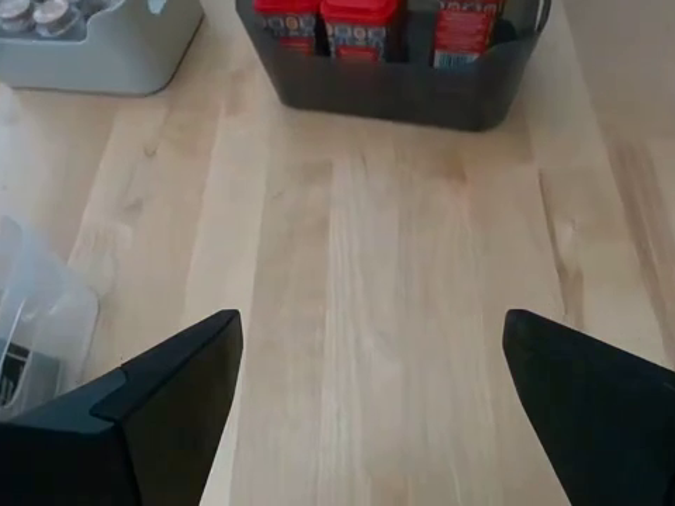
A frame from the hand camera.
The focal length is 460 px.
Please determine how far apart the point at 73,151 and the point at 243,68 are. Measure in m.
0.158m
Determine the distance from the point at 328,190 to the point at 45,416. Measure in m.
0.273m
Not the pixel distance, the real one: how far is the point at 221,288 from the point at 376,402 (m)?
0.122m
distance from camera to the point at 45,416 (m)?
0.059m
